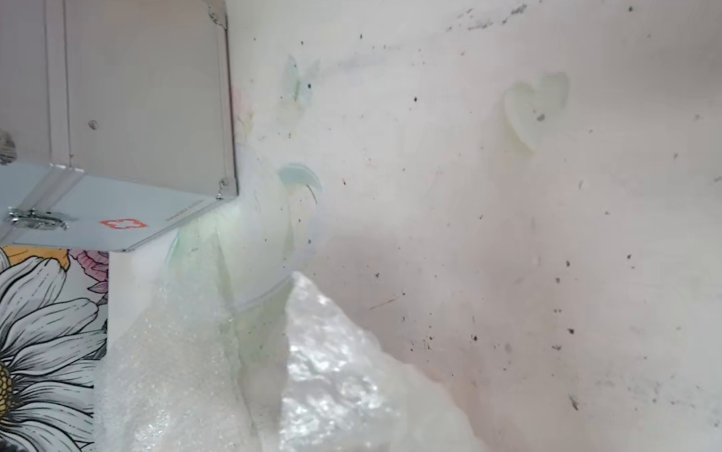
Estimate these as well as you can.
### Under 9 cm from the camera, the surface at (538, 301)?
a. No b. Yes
a.

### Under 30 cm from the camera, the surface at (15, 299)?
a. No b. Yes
a.

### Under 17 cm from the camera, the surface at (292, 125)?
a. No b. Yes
a.

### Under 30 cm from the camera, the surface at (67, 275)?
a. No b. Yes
a.

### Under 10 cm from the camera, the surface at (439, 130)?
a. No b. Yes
a.

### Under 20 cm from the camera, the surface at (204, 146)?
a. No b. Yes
a.

